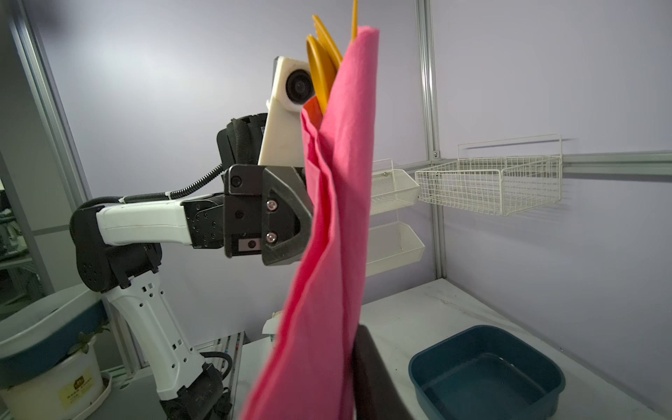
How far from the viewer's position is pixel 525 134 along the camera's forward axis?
1.742 feet

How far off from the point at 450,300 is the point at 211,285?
2.423 ft

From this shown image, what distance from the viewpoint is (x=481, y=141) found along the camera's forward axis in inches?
25.31

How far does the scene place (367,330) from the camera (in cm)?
8.7

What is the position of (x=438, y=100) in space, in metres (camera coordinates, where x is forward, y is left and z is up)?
(0.775, -0.351, 0.315)

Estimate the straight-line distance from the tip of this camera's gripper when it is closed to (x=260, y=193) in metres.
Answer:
0.109

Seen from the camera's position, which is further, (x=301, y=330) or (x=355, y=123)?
(x=355, y=123)

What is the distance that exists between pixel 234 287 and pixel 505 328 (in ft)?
2.484

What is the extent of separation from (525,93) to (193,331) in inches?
41.43

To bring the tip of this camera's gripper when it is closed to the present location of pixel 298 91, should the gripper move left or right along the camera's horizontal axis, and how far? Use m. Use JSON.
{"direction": "left", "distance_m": 0.023}

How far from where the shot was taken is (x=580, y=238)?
1.550ft

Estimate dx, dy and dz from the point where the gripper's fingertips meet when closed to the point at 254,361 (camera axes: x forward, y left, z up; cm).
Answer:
(53.7, 20.4, -34.7)

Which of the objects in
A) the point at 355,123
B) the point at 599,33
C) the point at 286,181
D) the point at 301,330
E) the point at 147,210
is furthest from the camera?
the point at 599,33

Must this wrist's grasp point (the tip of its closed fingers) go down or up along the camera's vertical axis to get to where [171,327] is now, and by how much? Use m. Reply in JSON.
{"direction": "down", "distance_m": 0.150}

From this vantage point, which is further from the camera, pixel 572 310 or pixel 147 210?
pixel 572 310

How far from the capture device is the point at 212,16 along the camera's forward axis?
62.3cm

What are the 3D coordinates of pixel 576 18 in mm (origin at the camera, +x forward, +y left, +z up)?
(418, -435, 307)

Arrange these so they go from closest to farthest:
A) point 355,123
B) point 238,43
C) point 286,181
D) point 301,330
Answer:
point 301,330, point 355,123, point 286,181, point 238,43

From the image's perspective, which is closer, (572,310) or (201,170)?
(572,310)

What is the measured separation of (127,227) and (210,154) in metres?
0.363

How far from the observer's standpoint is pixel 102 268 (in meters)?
0.353

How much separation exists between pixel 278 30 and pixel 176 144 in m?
0.410

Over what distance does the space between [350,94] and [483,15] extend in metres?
0.732

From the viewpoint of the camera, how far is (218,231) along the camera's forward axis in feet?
0.898

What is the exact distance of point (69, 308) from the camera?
53.9 centimetres

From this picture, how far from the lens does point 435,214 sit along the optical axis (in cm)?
86.4

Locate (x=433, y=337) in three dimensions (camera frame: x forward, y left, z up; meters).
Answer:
(0.613, -0.265, -0.326)
